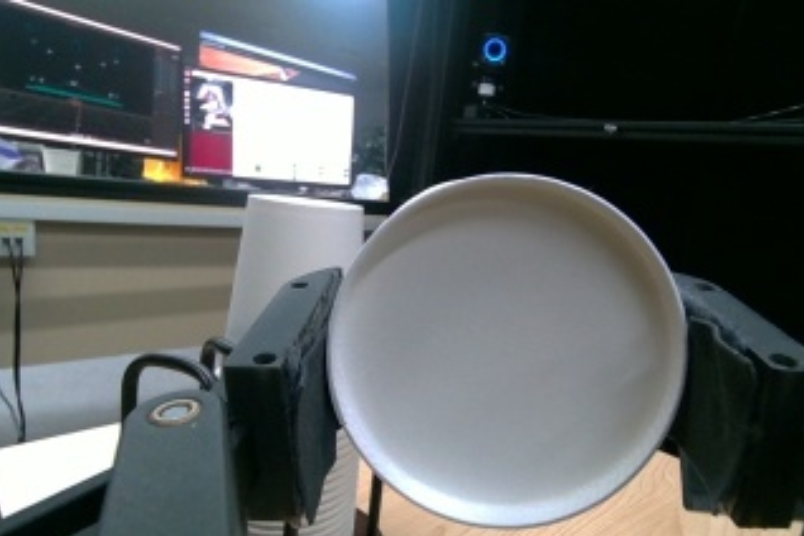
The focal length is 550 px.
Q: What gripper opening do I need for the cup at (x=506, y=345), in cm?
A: Approx. 6.0 centimeters
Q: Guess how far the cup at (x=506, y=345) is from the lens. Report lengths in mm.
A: Approx. 94 millimeters
